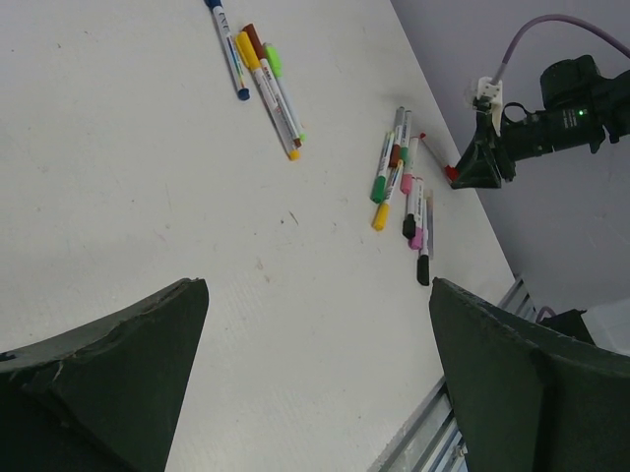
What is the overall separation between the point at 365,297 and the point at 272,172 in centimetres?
16.1

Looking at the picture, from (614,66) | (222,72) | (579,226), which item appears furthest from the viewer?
(579,226)

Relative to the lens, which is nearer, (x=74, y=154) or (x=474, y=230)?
(x=74, y=154)

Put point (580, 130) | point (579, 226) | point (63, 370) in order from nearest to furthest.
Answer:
point (63, 370) → point (580, 130) → point (579, 226)

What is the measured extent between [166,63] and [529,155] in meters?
0.486

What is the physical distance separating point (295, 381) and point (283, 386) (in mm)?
14

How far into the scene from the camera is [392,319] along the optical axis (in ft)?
1.395

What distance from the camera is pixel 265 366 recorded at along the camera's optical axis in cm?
29.7

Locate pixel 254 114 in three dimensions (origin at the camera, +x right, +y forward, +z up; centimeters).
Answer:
(-6.0, 37.8, 12.3)

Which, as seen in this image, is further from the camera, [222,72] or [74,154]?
[222,72]

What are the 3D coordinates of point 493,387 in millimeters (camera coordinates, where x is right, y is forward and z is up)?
(44, 94, -36)

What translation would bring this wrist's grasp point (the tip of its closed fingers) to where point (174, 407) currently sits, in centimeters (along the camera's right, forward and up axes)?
(-4.4, -3.0, -3.4)

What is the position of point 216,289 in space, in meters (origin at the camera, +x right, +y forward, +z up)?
(-0.074, 0.289, -0.037)

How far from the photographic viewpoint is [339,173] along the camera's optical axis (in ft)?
1.454

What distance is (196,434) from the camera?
9.69 inches

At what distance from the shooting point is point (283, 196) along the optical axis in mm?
369

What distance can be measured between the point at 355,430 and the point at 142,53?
0.366 m

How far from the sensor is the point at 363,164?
1.594ft

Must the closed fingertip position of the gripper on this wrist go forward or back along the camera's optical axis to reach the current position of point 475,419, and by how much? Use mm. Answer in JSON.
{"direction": "back", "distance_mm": 45}

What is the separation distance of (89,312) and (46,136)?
115 mm

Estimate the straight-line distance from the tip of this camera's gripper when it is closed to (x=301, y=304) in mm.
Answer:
197

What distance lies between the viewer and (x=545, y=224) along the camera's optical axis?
0.705 meters

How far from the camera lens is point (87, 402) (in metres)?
0.075

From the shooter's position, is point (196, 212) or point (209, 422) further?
point (196, 212)

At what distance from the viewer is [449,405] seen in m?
0.452

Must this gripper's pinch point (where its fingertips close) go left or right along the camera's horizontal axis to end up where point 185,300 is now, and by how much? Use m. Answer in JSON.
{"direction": "left", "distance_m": 0.043}

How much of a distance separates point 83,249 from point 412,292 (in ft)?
1.167
